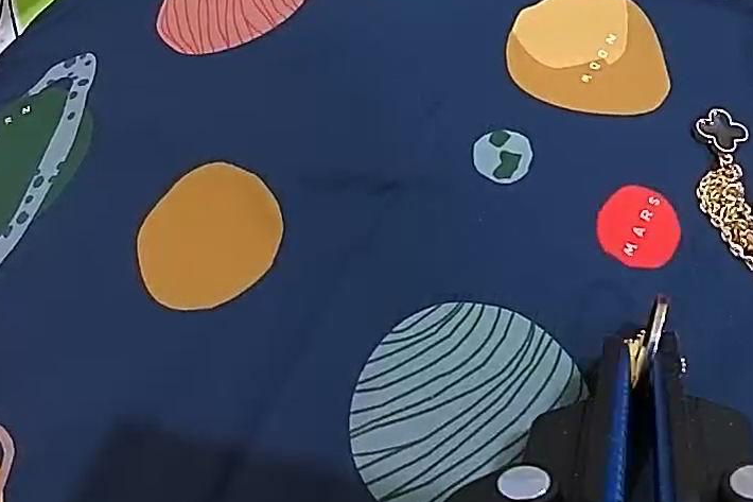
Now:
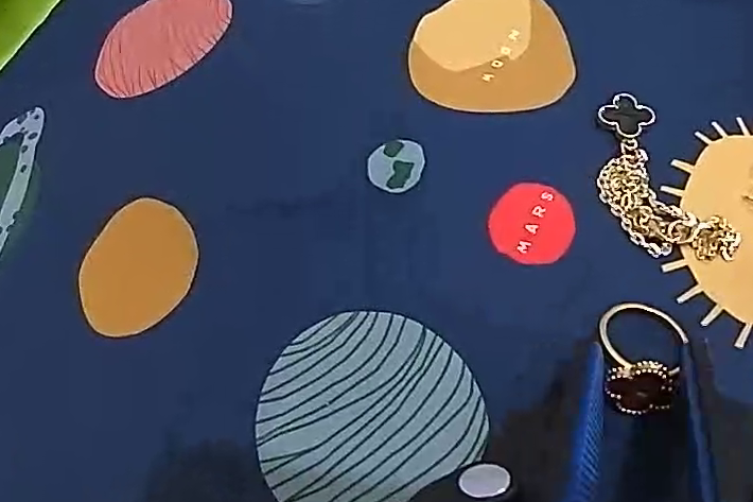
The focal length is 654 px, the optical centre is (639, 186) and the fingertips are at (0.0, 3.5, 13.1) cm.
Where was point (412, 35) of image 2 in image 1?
[510, 27]
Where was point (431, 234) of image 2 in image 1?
[539, 228]
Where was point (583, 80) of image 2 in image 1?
[678, 91]
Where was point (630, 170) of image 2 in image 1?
[727, 184]
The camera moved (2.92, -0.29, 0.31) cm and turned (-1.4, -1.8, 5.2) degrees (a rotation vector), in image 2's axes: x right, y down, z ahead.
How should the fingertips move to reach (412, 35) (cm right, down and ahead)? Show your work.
In image 1: (510, 27)
Lens distortion: too large to triangulate
Depth ≈ 17.4 cm
Right of the camera ≈ -6.4 cm
Down from the camera ≈ -4.3 cm
Offset = (right, down, depth) − fingertips = (-6.4, -4.3, 17.4) − (0.0, 3.5, 13.1) = (-6.4, -7.8, 4.3) cm
Would closing now pinch that exact spot? no
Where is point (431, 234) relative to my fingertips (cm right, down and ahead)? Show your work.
In image 1: (539, 228)
Lens distortion: small
With the camera's turn undone = (539, 228) rotated by (1.4, 1.8, -5.2) degrees = (563, 220)
Shift in x = 563 − 431 = 132 px
Pixels from centre = 563 − 639 = -76 px
Depth = (focal length × move right − pixels from centre × move ahead) / shift = (654 × 2.92 − (-76) × 0.31) / 132 = (1909.68 − (-23.56)) / 132 = 1933.24 / 132 = 14.6 cm
Right of the camera ≈ -4.8 cm
Down from the camera ≈ 1.1 cm
Offset = (right, down, depth) − fingertips = (-4.8, 1.1, 14.6) − (0.0, 3.5, 13.1) = (-4.8, -2.4, 1.5) cm
Would closing now pinch that exact spot? no
